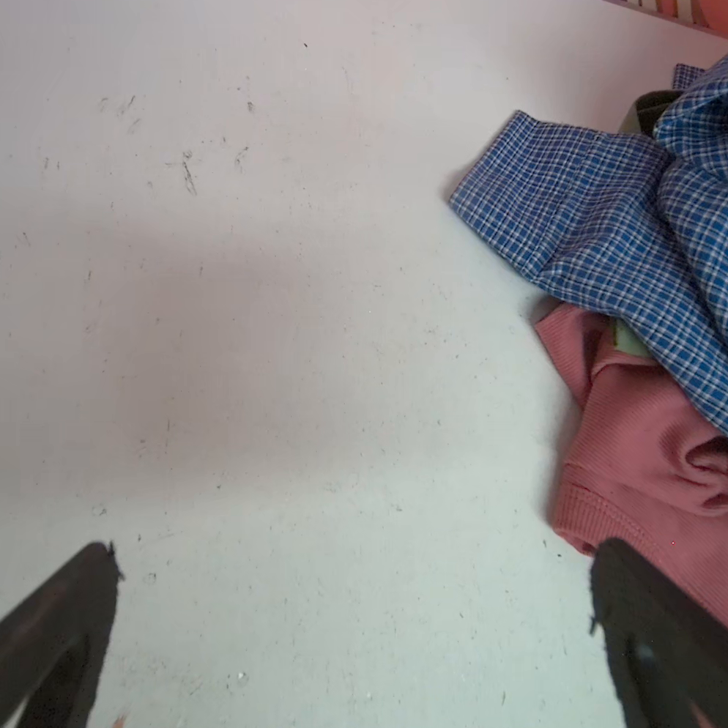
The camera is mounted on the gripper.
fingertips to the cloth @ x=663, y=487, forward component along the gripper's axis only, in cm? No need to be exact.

10 centimetres

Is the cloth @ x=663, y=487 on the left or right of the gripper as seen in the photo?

Right

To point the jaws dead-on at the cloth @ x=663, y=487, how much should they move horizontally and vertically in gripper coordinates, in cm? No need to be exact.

14 centimetres right, 8 centimetres down

